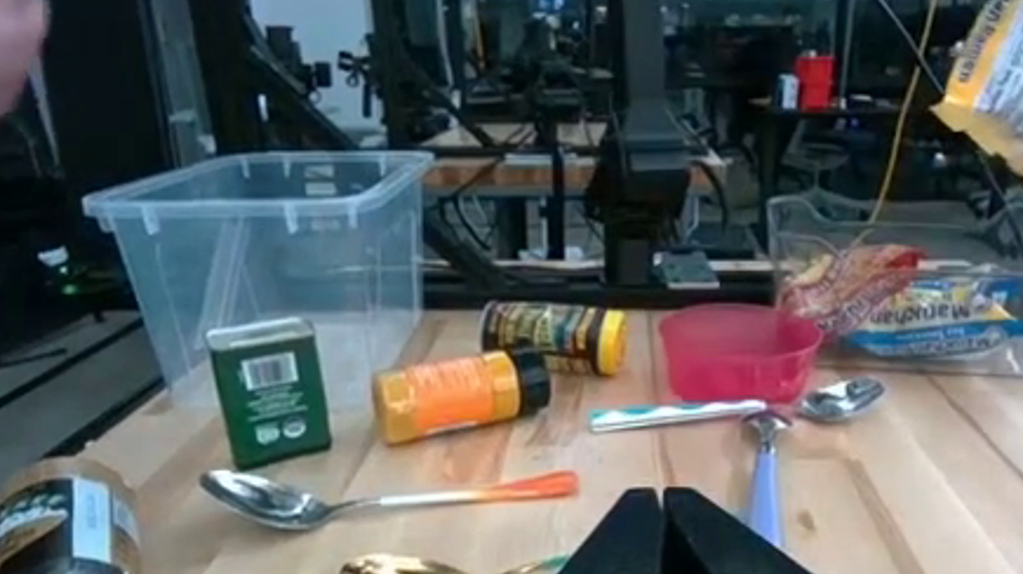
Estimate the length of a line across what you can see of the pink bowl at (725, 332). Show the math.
True size ≈ 10.8 cm
Edge pixels: (666, 352), (814, 352)
Size in the image = 814 − 666 = 148 px
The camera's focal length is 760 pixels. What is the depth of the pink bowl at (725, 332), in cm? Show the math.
Distance from the camera = focal length × true size / size in the image = 760 × 10.8 / 148 = 55.5 cm
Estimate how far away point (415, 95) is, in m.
2.114
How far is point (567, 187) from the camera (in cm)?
172.6
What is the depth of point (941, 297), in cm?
59.5
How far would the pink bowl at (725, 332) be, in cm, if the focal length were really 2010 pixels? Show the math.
Distance from the camera = focal length × true size / size in the image = 2010 × 10.8 / 148 = 146.7 cm
